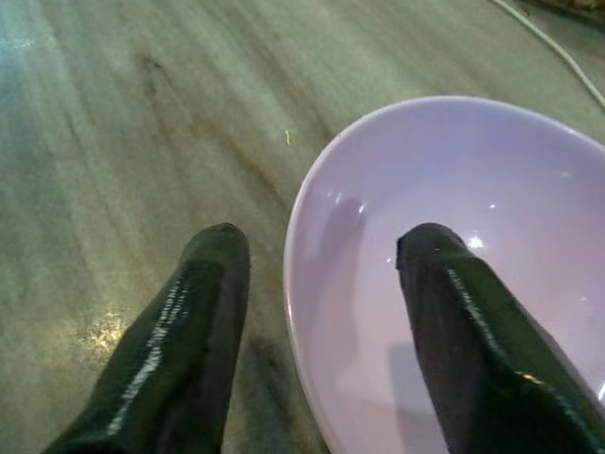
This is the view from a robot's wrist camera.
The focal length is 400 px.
Prompt: Where along the depth axis is the lilac bowl at [378, 204], counting from the camera, in centimetres? Reply in plain English.
Response: I'd say 14.8 cm.

Prompt: Which is closer: the spot at [590, 67], the spot at [167, 118]? Reply in plain English.
Response: It looks like the spot at [167, 118] is nearer.

Prompt: For this image, determine the depth of the spot at [265, 366]. [centimetres] Reply in plain English.
Response: Its depth is about 12.4 cm.

Prompt: camera to the spot at [21, 37] longer than camera to the spot at [326, 162]? Answer yes or no.
Response: yes

